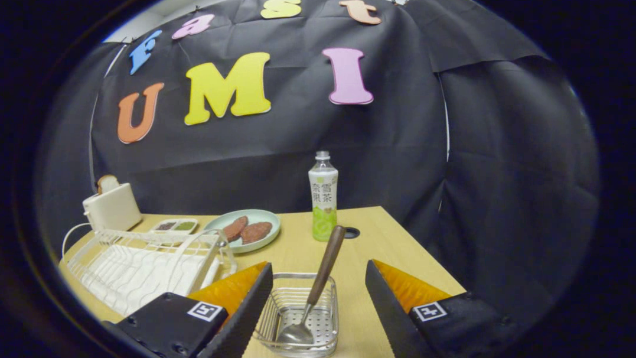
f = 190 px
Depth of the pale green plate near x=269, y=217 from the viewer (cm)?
50.0
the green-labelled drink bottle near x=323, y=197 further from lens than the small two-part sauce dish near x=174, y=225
no
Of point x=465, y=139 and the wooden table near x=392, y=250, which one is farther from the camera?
point x=465, y=139
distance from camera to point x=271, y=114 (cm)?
60.2
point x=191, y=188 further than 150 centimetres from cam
no
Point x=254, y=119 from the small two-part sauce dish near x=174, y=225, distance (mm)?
482
